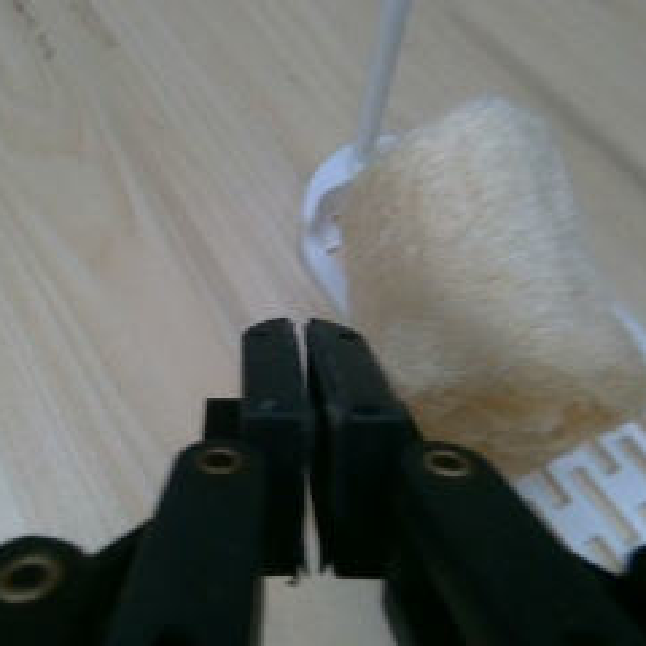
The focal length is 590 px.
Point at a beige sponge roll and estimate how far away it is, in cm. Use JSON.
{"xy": [507, 351], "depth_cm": 12.0}
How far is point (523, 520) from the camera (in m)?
0.059
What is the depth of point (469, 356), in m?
0.123
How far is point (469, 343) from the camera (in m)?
0.124
